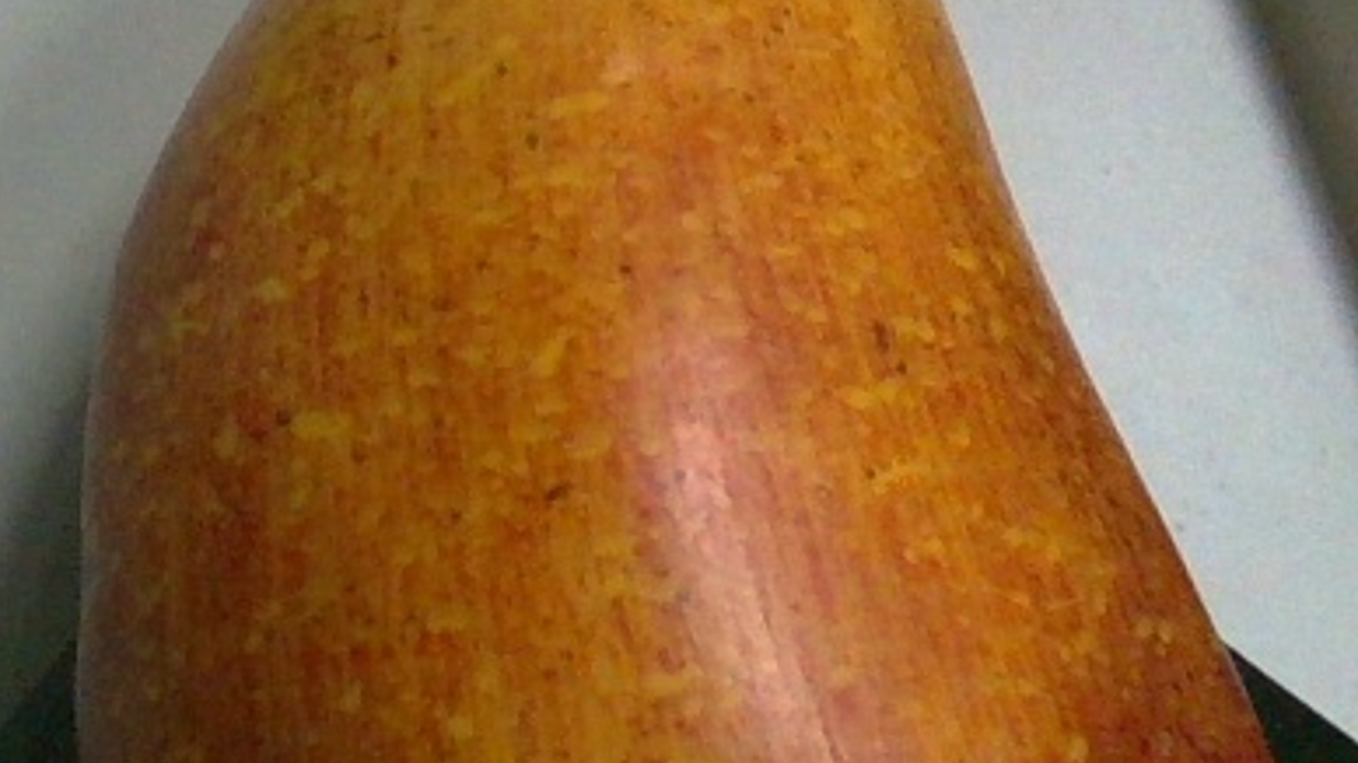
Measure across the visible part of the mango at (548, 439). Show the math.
Actual size ≈ 5.1 cm
Endpoints: (89, 439), (1118, 439)
Size in the image = 1118 − 89 = 1029 px
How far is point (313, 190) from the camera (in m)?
0.066
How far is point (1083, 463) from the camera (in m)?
0.066
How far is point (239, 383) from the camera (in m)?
0.064
